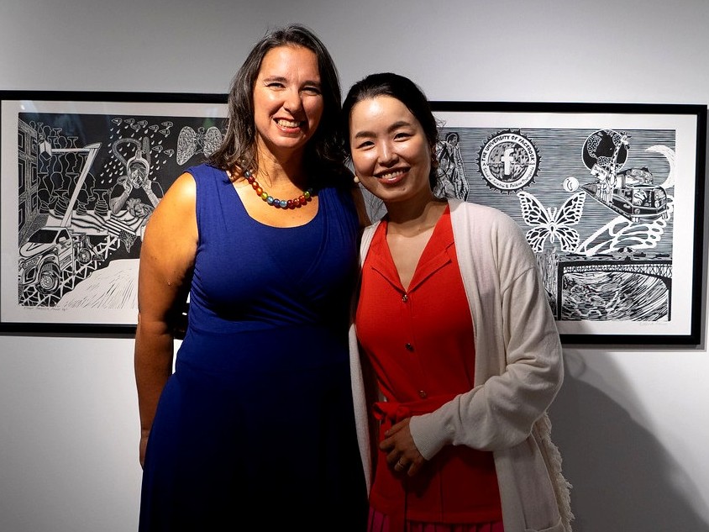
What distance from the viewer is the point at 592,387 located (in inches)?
74.2

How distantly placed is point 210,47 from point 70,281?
2.50ft

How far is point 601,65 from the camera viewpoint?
1830mm

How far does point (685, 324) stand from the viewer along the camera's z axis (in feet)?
6.11

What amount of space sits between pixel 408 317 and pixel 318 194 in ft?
1.14

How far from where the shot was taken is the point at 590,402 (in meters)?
1.89

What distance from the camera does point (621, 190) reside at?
6.04 feet

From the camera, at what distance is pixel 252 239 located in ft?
4.25

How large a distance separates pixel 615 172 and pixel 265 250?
1072 millimetres

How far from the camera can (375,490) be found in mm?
1327

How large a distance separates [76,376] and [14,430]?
248 millimetres

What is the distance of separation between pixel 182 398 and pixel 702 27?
5.54 ft

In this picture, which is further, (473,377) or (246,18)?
(246,18)

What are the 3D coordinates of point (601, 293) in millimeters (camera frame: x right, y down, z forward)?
(689, 77, 1853)

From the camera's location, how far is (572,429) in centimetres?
190

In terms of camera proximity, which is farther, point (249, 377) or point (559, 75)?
point (559, 75)

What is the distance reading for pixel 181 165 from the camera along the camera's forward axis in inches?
71.5

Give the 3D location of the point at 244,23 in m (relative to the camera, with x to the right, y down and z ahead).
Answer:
(-0.31, -0.67, 1.81)

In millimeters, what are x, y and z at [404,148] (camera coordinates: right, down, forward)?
(94, -222, 1241)

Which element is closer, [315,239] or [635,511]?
[315,239]

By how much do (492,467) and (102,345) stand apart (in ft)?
3.83
